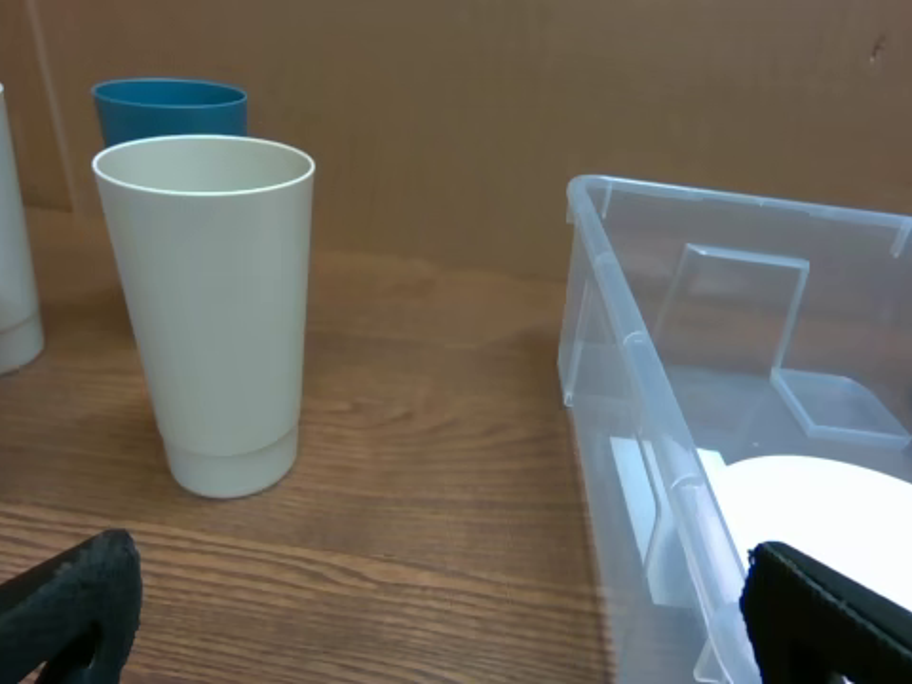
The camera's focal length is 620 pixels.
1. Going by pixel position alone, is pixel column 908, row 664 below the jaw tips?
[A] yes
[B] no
A
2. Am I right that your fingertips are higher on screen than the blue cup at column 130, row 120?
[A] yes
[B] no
B
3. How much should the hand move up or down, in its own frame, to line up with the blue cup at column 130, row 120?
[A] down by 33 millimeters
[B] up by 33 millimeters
B
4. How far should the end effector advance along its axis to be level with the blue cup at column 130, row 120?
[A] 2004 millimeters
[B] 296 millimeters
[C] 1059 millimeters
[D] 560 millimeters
B
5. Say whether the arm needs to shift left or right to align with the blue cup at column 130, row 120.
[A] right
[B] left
B
